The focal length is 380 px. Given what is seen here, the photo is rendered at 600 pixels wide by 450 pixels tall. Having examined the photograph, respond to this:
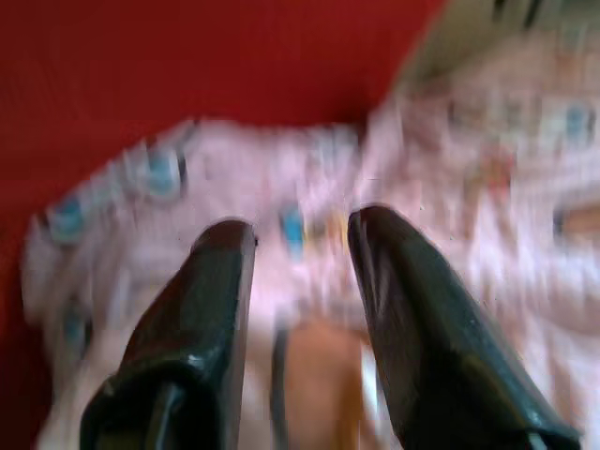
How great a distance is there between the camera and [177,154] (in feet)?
1.410

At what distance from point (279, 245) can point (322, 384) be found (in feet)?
0.531

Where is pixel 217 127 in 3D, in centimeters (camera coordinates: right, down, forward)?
(-9.2, -11.3, 44.3)

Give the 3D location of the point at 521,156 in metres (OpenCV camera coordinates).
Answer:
(0.344, -0.100, 0.554)

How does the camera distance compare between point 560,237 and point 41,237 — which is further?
point 560,237

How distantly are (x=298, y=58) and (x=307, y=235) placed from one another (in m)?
0.204

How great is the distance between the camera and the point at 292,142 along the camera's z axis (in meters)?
0.540

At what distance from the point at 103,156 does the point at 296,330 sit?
0.830 ft

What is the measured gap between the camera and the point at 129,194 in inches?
15.71

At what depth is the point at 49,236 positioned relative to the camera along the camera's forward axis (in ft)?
1.253

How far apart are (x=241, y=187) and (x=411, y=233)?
14.57 inches

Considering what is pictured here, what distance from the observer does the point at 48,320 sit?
1.306 feet

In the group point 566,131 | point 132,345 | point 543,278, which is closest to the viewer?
point 132,345

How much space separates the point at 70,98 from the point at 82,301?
7.84 inches

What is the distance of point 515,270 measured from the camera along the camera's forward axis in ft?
1.288

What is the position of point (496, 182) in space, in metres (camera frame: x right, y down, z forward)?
(0.283, -0.056, 0.515)

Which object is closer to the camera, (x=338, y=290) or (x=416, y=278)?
(x=416, y=278)

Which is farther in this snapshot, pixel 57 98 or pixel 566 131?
pixel 566 131

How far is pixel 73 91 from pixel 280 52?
20.9cm

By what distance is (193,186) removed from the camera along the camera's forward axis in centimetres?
41.7

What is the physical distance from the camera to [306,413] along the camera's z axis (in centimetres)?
24.6

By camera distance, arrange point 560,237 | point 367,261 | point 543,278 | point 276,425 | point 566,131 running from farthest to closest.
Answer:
point 566,131, point 560,237, point 543,278, point 276,425, point 367,261

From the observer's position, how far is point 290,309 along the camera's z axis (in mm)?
303
